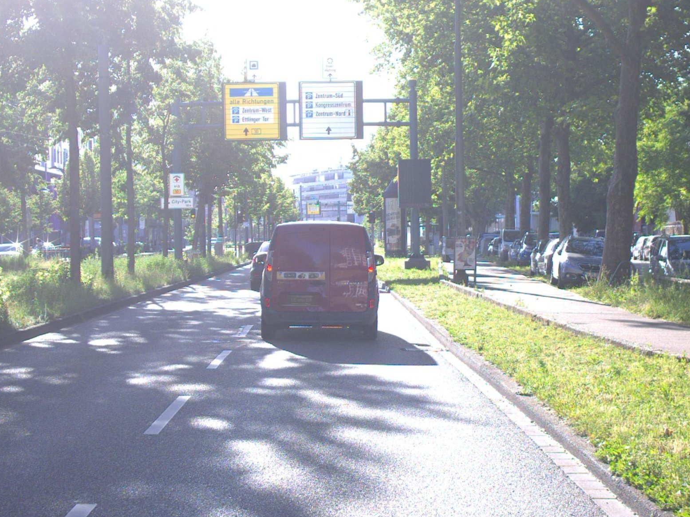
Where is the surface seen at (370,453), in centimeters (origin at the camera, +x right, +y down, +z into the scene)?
(18, 137, 1075)

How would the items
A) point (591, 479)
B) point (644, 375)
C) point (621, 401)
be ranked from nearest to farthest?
point (591, 479)
point (621, 401)
point (644, 375)

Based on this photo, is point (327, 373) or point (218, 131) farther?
point (218, 131)

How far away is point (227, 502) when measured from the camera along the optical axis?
8.86 metres

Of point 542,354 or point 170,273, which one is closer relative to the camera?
point 542,354

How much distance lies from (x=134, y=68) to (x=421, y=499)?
122ft

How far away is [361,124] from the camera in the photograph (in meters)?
59.7

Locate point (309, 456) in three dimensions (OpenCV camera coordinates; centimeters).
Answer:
(-25, 139, 1073)

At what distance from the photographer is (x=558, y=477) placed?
981 cm

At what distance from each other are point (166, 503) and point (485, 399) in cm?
633

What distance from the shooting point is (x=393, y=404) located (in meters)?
14.0

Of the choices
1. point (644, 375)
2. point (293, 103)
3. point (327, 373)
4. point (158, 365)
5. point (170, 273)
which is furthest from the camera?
point (293, 103)

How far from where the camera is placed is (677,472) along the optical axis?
895cm

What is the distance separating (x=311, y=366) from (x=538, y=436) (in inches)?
276

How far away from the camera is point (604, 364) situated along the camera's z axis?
605 inches

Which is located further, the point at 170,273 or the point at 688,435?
the point at 170,273

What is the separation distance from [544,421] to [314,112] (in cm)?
4756

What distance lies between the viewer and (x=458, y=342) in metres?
21.7

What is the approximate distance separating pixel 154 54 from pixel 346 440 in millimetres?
33699

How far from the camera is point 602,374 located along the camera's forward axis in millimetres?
14744

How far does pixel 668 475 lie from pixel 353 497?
72.5 inches

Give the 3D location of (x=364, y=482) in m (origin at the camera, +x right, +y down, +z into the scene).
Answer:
(0.12, 1.38, 9.44)

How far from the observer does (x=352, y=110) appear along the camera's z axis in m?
59.7
